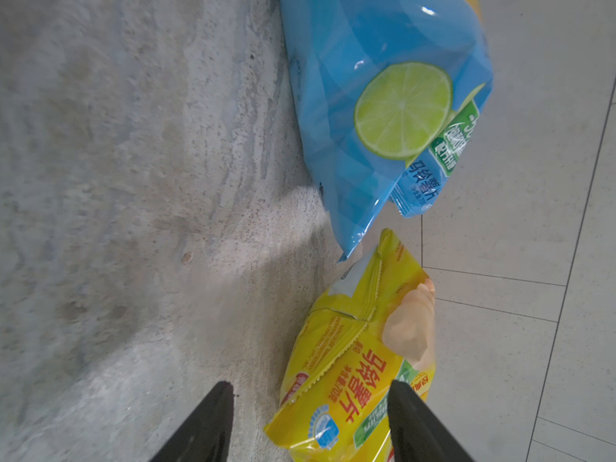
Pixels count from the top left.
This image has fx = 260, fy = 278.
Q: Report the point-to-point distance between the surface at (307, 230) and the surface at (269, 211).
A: 1.6 inches
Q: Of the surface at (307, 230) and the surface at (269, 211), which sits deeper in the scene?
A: The surface at (307, 230)
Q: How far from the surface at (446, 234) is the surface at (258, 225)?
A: 8.1 inches
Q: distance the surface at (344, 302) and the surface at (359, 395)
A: 2.3 inches
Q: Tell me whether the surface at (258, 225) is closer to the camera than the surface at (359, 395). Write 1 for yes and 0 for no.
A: 0
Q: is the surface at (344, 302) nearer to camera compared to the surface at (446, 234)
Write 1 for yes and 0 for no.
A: 1
